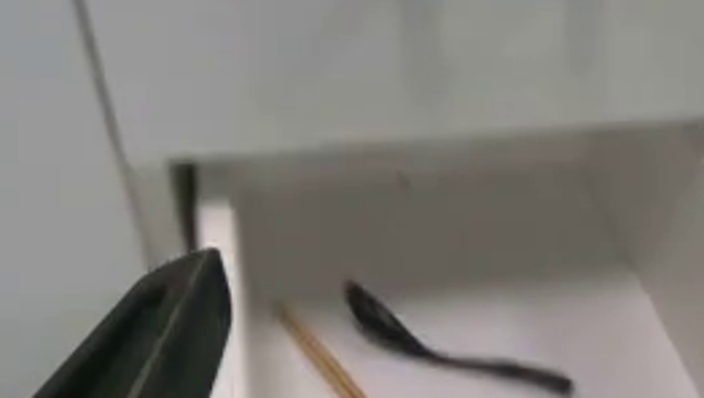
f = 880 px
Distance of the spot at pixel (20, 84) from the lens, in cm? 44.0 cm
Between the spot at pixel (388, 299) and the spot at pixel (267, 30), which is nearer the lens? the spot at pixel (267, 30)
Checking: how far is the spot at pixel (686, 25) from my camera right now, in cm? 48.1 cm
